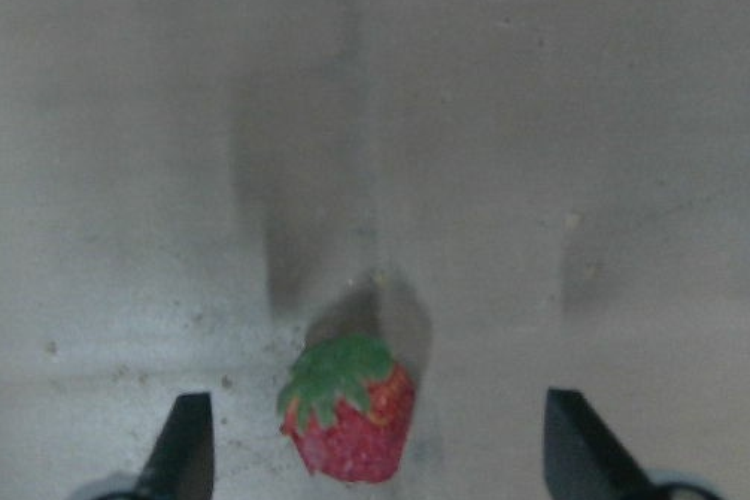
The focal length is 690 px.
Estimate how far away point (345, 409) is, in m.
0.16
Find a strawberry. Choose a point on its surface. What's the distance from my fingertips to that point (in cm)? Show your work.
Where the fingertips would meet: at (376, 423), depth ≈ 16.0 cm
Strawberry: at (346, 402), depth ≈ 15.9 cm
Ahead = object depth − fingertip depth = 15.9 − 16.0 = -0.1 cm
Right of the fingertips ≈ -0.7 cm
Down from the fingertips ≈ -0.5 cm
Total distance = √(ahead² + right² + down²) = √((-0.1)² + (-0.7)² + (-0.5)²) = 0.9 cm
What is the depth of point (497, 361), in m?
0.18
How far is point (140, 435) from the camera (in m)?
0.18
